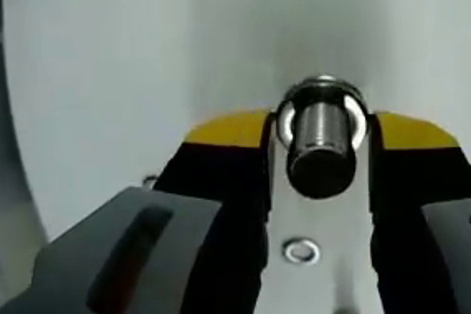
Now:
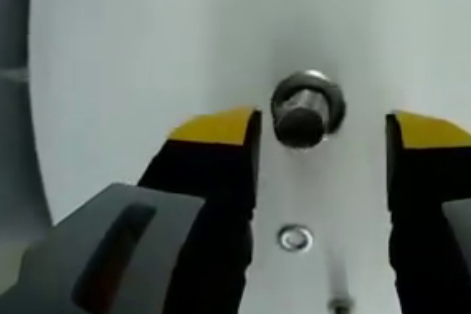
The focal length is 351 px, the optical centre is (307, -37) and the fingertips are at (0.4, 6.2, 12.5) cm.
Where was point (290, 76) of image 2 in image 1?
[303, 80]
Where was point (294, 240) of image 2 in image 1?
[299, 253]
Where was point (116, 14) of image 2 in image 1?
out of view
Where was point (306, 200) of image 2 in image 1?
[315, 211]
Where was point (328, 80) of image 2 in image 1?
[339, 80]
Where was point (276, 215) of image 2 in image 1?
[284, 226]
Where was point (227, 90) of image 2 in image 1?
[220, 79]
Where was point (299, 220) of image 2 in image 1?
[306, 233]
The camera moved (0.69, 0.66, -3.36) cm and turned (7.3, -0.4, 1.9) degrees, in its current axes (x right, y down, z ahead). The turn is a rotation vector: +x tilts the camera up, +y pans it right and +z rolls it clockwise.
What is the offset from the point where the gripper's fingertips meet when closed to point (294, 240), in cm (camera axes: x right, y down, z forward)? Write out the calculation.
In image 1: (299, 253)
Lens distortion: large, but it mostly cancels out here
Without the rotation = (299, 253) rotated by (-7.3, 0.4, -1.9) degrees = (312, 338)
Shift in y = 338 - 240 = 98 px
Pixels from centre = 338 - (-37) = 375 px
Depth = (focal length × move down - pixels from centre × move ahead) / shift = (351 × 0.66 - 375 × (-3.36)) / 98 = (231.66 - (-1260)) / 98 = 1491.66 / 98 = 15.2 cm
Right of the camera ≈ -0.7 cm
Down from the camera ≈ 15.6 cm
From the fingertips = (right, down, depth) - fingertips = (-0.7, 15.6, 15.2) - (0.4, 6.2, 12.5) = (-1.1, 9.4, 2.7) cm
Between the fingers? no
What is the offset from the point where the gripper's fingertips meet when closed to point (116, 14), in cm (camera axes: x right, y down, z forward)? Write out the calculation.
In image 1: out of view, so can't triangulate
Depth ≈ 19.5 cm
Right of the camera ≈ -12.0 cm
Down from the camera ≈ 3.2 cm
From the fingertips = (right, down, depth) - fingertips = (-12.0, 3.2, 19.5) - (0.4, 6.2, 12.5) = (-12.4, -3.0, 7.0) cm
Between the fingers? no
